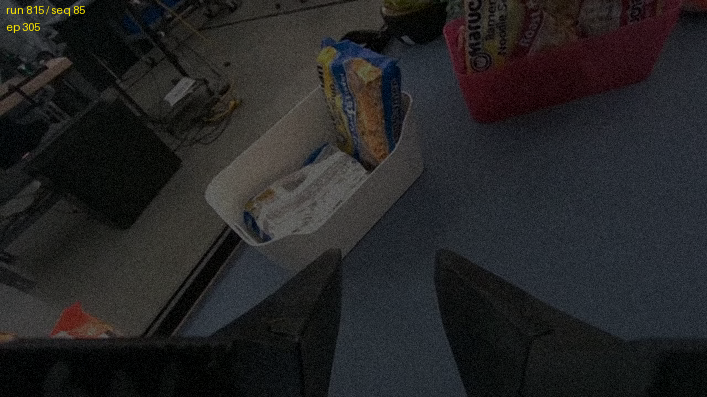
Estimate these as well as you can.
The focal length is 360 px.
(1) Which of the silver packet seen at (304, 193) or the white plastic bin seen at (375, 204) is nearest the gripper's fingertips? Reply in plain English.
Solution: Closest is the white plastic bin.
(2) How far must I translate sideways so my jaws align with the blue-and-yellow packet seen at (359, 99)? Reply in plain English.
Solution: Around 0.8 cm to the left.
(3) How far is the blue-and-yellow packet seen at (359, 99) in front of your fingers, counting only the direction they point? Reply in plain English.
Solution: 23.9 cm more.
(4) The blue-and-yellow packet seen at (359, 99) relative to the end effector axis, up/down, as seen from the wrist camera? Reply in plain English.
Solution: Looks like 3.2 cm up.
